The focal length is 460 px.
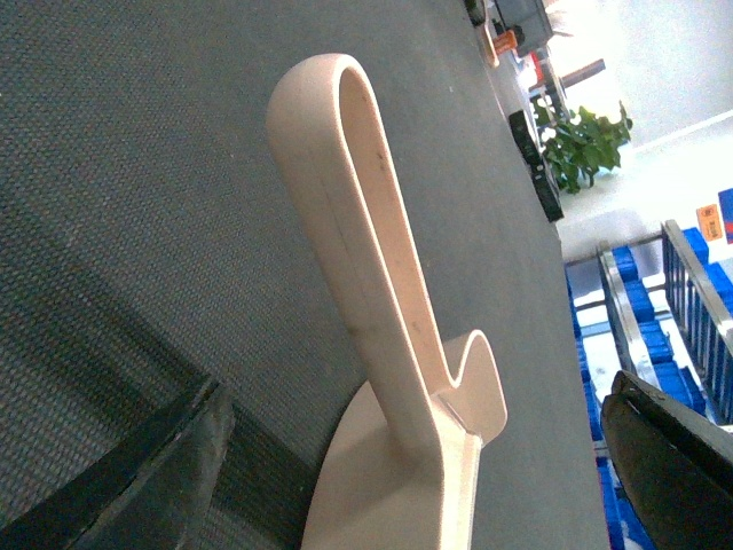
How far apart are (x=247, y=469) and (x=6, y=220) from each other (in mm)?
102

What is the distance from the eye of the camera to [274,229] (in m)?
0.21

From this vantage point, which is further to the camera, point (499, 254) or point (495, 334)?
point (499, 254)

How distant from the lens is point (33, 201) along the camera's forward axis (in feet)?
0.40

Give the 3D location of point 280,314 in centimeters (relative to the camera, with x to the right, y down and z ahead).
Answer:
(-4.1, 1.3, 19.4)

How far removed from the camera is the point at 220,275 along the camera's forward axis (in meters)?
0.17

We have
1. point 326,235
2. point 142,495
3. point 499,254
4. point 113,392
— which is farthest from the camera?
point 499,254

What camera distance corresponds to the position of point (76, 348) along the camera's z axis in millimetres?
119

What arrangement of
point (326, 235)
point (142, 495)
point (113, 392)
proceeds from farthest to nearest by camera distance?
1. point (113, 392)
2. point (326, 235)
3. point (142, 495)

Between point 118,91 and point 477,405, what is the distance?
0.24 metres

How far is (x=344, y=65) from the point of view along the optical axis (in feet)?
0.30

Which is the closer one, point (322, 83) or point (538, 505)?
point (322, 83)

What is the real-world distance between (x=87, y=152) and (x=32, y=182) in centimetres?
2.1

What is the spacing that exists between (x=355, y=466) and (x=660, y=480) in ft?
0.39

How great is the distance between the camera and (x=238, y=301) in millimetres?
176

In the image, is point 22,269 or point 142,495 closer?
point 142,495

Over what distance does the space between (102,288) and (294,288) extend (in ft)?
0.29

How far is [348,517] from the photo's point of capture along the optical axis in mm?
163

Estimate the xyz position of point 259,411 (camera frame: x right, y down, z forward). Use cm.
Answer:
(-4.3, 4.7, 16.9)

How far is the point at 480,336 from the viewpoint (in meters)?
0.24

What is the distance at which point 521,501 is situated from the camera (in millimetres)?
405

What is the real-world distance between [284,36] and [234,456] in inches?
9.14

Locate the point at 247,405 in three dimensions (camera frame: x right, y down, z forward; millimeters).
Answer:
(-47, 43, 165)
